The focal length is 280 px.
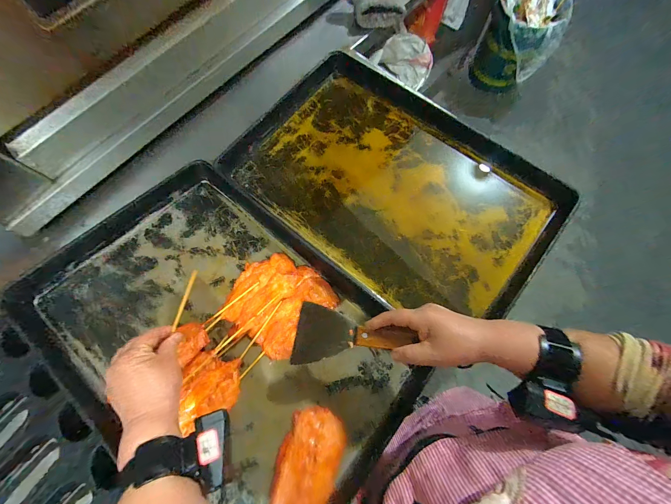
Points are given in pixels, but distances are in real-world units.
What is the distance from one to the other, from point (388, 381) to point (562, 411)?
251 mm

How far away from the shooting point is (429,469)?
1.092 ft

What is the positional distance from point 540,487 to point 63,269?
2.380 feet

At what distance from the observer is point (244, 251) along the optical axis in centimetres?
56.8

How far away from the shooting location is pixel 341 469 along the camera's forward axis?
1.364 ft

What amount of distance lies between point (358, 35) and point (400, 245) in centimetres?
63.1

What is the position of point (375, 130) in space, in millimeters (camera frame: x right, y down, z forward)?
(88, -270, 632)

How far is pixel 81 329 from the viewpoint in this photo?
48.3cm

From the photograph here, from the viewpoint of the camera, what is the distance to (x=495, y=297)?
0.516 m

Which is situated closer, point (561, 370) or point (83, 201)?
point (561, 370)

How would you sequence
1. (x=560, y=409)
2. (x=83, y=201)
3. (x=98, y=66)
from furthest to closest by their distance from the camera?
(x=83, y=201), (x=98, y=66), (x=560, y=409)

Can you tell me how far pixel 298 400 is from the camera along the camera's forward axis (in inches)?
18.51

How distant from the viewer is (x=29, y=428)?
1.616ft

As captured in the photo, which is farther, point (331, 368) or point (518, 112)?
point (518, 112)

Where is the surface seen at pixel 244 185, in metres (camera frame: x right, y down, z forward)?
(-0.194, -0.141, 0.607)

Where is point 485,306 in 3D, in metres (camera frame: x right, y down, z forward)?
(0.270, 0.098, 0.514)

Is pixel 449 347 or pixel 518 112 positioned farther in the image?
pixel 518 112

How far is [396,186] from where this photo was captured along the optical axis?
0.598 m

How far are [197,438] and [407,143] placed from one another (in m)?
0.618

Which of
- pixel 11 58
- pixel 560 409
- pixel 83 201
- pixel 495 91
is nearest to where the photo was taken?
pixel 560 409

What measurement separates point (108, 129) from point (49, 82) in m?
0.120

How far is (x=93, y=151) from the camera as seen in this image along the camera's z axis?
62.3cm

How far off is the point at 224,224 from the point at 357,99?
41.2 centimetres
